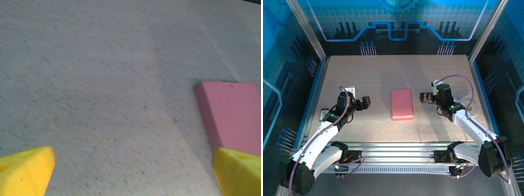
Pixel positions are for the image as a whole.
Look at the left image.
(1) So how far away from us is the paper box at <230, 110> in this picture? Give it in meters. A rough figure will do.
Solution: Close to 0.28 meters.
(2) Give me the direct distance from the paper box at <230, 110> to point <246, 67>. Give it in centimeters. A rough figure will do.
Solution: About 18 centimeters.
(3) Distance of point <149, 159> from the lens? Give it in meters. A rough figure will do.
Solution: 0.24 meters or so.
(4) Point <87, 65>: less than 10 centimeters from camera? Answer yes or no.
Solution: no
